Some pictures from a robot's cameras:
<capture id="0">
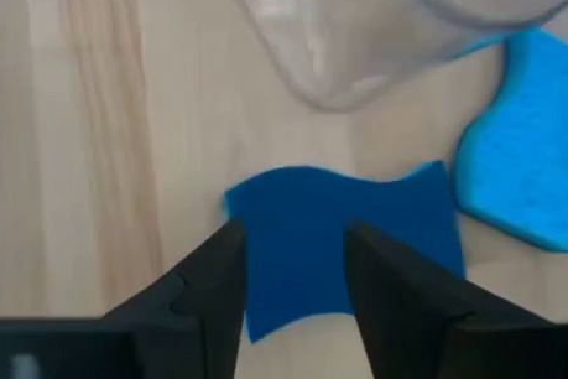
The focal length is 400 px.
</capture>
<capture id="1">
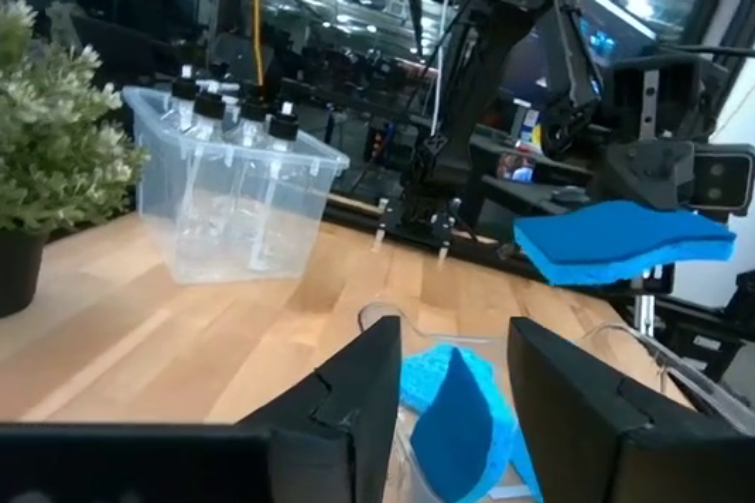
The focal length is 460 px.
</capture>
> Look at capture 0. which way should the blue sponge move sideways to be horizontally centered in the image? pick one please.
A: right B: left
B
